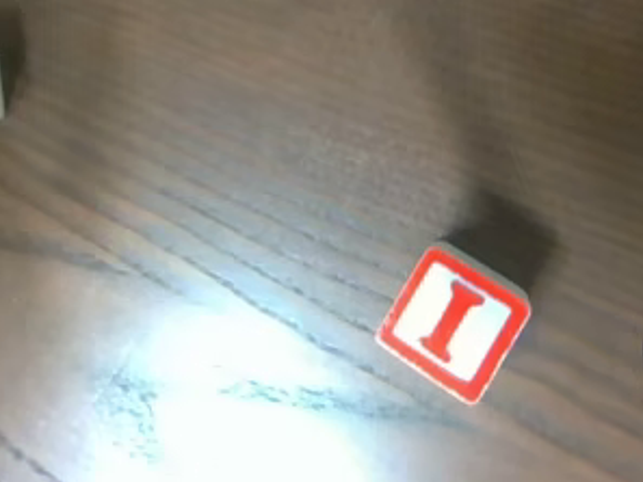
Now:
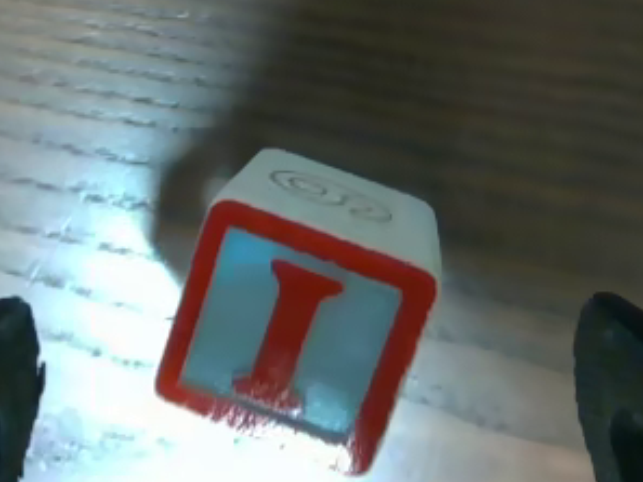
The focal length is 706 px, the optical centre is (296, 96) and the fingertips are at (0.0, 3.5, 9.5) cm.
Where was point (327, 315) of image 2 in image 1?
[472, 315]
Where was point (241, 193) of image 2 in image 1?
[440, 249]
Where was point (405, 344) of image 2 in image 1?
[507, 338]
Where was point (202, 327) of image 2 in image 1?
[409, 308]
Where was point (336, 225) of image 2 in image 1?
[486, 272]
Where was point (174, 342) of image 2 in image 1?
[393, 313]
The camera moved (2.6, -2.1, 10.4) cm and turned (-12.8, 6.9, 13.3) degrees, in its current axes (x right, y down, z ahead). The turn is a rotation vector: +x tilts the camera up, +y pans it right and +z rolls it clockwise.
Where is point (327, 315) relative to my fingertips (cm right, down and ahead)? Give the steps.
Match in image 1: (472, 315)
Lens distortion: small
Without the rotation = (472, 315) rotated by (12.8, -6.9, -13.3) degrees = (405, 115)
Parallax in y = 115 - 315 = -200 px
Pixels from centre = 115 - 96 = 19 px
Depth = (focal length × move down - pixels from centre × move ahead) / parallax = (706 × (-2.1) - 19 × 10.4) / (-200) = (-1482.6 - 197.6) / (-200) = -1680.2 / (-200) = 8.4 cm
Right of the camera = (x - centre x) × depth / focal length = (327 - 296) × 8.4 / 706 = 0.4 cm
Down from the camera = (y - centre y) × depth / focal length = (315 - 96) × 8.4 / 706 = 2.6 cm
Offset = (right, down, depth) - fingertips = (0.4, 2.6, 8.4) - (0.0, 3.5, 9.5) = (0.4, -0.9, -1.1) cm
Between the fingers? maybe
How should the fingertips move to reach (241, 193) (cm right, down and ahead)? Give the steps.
Match in image 1: (440, 249)
Lens distortion: small
Without the rotation = (440, 249) rotated by (12.8, -6.9, -13.3) degrees = (364, 63)
Parallax in y = 63 - 193 = -130 px
Pixels from centre = 63 - 96 = -33 px
Depth = (focal length × move down - pixels from centre × move ahead) / parallax = (706 × (-2.1) - (-33) × 10.4) / (-130) = (-1482.6 - (-343.2)) / (-130) = -1139.4 / (-130) = 8.8 cm
Right of the camera = (x - centre x) × depth / focal length = (241 - 296) × 8.8 / 706 = -0.7 cm
Down from the camera = (y - centre y) × depth / focal length = (193 - 96) × 8.8 / 706 = 1.2 cm
Offset = (right, down, depth) - fingertips = (-0.7, 1.2, 8.8) - (0.0, 3.5, 9.5) = (-0.7, -2.3, -0.7) cm
Between the fingers? no
